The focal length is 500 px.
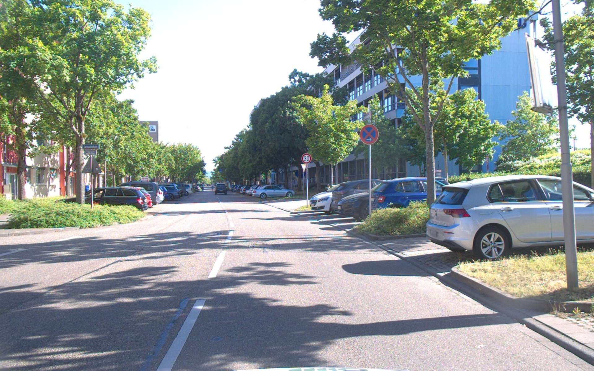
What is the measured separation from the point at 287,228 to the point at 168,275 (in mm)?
8520

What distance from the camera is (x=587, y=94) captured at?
14.5 m

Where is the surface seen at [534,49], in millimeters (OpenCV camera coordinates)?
(2816, -1538, 6050)

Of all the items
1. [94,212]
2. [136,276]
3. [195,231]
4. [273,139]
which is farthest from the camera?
[273,139]

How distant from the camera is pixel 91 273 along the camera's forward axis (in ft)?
29.2

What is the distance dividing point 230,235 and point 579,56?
1111cm

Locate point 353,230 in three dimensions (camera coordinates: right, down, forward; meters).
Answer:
(1.62, 1.42, 15.59)

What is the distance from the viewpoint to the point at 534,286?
21.9 ft

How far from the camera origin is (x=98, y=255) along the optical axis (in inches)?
438

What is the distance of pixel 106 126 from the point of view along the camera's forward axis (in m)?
39.1

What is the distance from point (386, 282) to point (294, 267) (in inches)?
76.1

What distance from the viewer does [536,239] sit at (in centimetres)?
898

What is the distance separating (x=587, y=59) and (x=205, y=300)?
13209 millimetres

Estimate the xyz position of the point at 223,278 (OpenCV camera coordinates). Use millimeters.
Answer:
(-1250, 1462, 7964)

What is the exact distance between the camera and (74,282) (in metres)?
8.08

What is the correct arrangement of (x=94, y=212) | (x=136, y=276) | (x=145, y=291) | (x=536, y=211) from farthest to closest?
(x=94, y=212), (x=536, y=211), (x=136, y=276), (x=145, y=291)

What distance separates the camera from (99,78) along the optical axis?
19.5 meters

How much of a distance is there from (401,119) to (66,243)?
37.0 metres

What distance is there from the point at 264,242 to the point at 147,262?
3.72 m

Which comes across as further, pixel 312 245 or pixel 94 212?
pixel 94 212

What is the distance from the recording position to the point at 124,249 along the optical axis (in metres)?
12.0

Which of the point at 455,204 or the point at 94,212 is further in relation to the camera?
the point at 94,212
